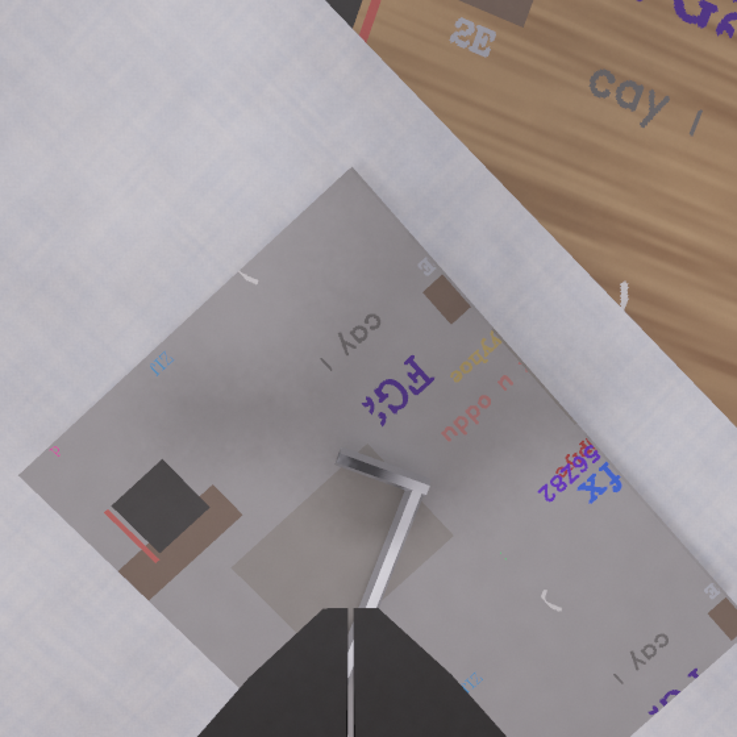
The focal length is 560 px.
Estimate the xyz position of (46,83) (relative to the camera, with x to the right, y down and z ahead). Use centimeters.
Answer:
(-8.7, -7.7, 15.1)

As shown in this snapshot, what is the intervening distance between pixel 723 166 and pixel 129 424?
184mm

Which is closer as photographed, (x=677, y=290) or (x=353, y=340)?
(x=353, y=340)

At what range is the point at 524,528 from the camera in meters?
0.155

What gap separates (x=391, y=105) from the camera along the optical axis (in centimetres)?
15.7

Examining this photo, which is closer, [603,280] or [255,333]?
[255,333]

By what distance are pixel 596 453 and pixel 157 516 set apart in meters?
0.120

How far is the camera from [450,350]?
0.490 feet

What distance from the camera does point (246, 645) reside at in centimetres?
15.4

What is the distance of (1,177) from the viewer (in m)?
0.153

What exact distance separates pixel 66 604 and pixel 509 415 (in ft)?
0.458

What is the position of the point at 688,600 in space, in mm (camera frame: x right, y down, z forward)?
(91, 66, 160)

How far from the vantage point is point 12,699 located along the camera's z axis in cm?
16.7

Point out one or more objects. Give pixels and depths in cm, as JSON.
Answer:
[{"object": "book", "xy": [308, 533], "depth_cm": 15.2}, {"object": "hex key", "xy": [399, 524], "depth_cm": 14.8}]

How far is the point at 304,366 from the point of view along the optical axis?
14.8 cm

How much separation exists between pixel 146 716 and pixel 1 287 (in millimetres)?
133

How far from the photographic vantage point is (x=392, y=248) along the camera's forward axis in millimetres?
146
